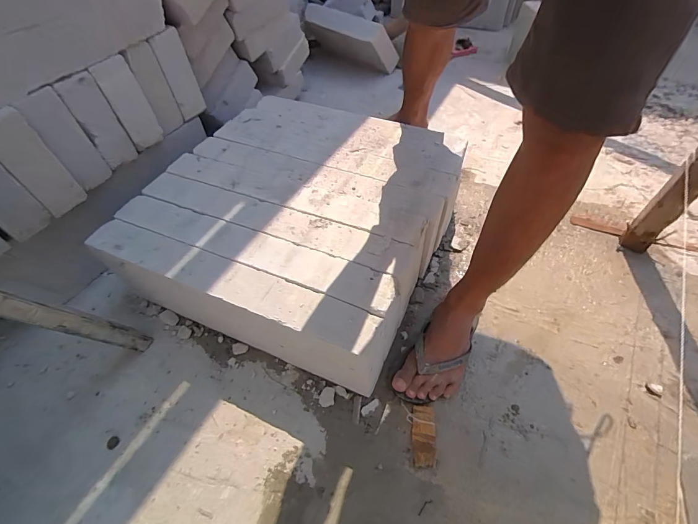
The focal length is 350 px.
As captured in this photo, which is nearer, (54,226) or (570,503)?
(570,503)

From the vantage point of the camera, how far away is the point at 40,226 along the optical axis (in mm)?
654

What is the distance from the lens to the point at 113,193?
30.26 inches

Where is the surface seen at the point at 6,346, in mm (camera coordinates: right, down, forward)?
(-712, 175, 724)

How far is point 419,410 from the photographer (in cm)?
63.1

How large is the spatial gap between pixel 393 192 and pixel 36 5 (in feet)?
2.228

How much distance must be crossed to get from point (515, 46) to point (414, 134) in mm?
911

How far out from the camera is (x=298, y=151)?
0.817 m

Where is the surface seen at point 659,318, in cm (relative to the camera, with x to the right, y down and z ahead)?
(65.2, 11.8, 73.2)

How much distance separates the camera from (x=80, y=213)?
0.716 metres

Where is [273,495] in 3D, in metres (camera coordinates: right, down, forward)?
(-0.122, 0.377, 0.562)

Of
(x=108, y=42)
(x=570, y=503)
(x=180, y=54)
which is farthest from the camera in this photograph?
(x=180, y=54)

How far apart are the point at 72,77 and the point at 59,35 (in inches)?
2.59

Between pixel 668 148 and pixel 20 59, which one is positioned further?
pixel 668 148

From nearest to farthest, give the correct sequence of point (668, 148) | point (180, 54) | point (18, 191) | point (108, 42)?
point (18, 191) → point (108, 42) → point (180, 54) → point (668, 148)

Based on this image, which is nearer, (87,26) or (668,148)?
(87,26)

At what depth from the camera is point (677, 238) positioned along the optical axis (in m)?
0.845

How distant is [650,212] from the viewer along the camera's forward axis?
2.511 ft

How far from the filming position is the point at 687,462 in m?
0.561

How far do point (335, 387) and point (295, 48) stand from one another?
107.4 cm

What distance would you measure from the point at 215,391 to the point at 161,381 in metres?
0.115

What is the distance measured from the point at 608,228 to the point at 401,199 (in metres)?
0.586

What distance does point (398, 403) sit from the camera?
644mm
